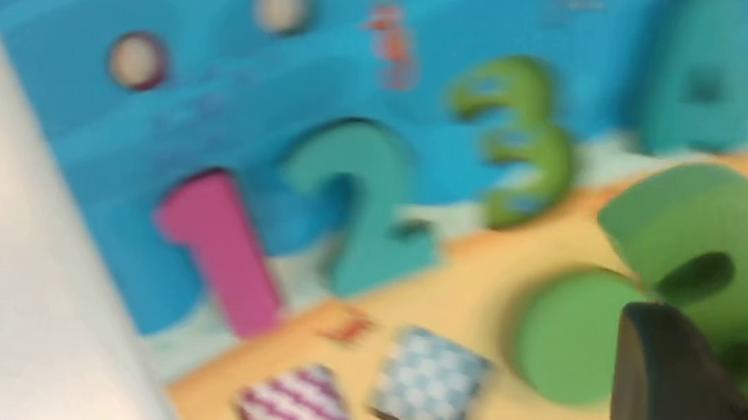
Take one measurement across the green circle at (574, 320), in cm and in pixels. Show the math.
Actual size ≈ 3.5 cm
Opposite edges: (546, 397), (594, 270)
Size in the image = √((594 − 546)² + (397 − 270)²) = 136 px
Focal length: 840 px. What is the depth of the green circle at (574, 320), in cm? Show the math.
Depth = focal length × actual size ÷ size in the image = 840 × 3.5 ÷ 136 = 21.6 cm
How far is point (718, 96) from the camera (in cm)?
20.0
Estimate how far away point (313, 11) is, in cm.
19.0
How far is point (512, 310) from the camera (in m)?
0.216
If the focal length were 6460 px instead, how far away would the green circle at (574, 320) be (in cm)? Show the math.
Depth = focal length × actual size ÷ size in the image = 6460 × 3.5 ÷ 136 = 166.2 cm
